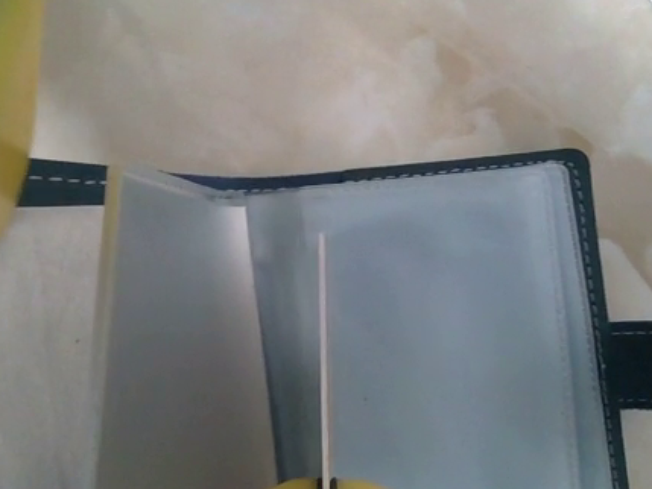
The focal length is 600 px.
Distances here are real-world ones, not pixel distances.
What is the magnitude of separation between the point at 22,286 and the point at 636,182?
0.143m

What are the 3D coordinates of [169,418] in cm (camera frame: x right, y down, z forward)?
(-2.8, 3.1, 10.6)

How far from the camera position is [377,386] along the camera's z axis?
0.403ft

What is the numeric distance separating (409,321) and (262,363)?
0.032 metres

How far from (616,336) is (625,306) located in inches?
0.60

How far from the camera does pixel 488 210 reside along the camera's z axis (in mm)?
130

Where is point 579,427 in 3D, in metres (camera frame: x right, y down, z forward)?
(0.056, 0.040, 0.128)

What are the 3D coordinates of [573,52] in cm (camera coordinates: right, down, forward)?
(6.0, -4.7, 14.9)

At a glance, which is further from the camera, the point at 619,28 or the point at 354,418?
the point at 619,28

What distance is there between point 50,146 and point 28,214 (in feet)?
0.049

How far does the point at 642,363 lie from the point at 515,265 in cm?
3.7

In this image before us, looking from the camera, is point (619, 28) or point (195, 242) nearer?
point (195, 242)

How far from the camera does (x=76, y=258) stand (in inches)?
4.86

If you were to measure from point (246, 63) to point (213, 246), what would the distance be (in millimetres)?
42

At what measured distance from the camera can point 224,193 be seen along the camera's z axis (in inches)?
5.11

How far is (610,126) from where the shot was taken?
0.487ft

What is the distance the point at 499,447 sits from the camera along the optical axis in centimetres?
12.5

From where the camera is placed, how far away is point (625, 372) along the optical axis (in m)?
0.132

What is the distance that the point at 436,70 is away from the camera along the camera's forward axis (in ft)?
0.465

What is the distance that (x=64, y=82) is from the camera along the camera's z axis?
12.7 cm
